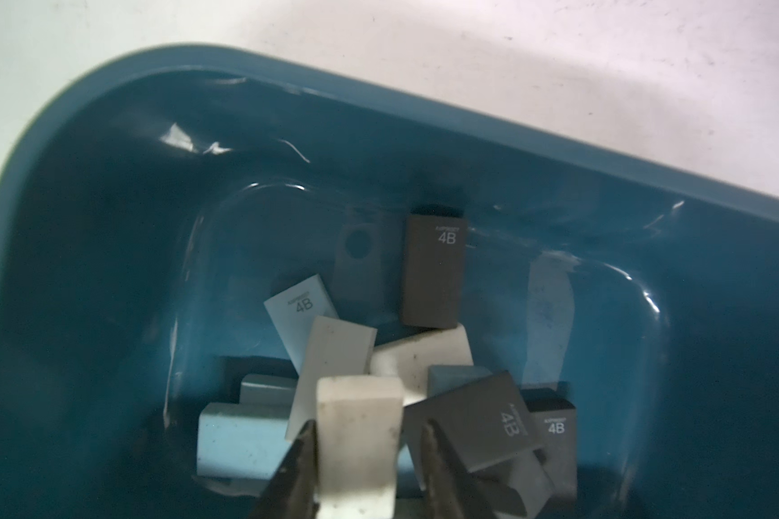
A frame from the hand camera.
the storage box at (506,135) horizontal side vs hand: Right
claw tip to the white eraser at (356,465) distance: 1.3 cm
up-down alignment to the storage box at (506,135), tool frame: Up: 8.2 cm
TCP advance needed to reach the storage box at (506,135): 1.4 cm
